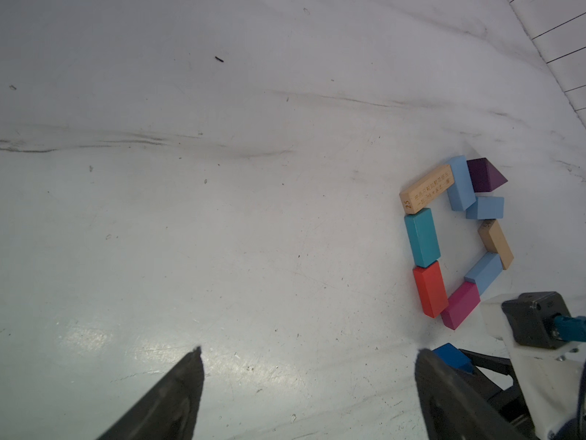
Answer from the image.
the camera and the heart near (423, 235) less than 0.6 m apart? yes
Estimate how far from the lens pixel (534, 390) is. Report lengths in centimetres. Roughly 17.3 cm from the viewpoint.
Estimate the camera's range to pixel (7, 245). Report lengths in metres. Somewhere near 0.156 m.
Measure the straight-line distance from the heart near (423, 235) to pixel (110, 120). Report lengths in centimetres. 30.8 cm or so.
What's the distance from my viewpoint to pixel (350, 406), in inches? 10.9 in from the camera.
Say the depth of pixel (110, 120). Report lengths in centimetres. Depth: 17.2 cm.
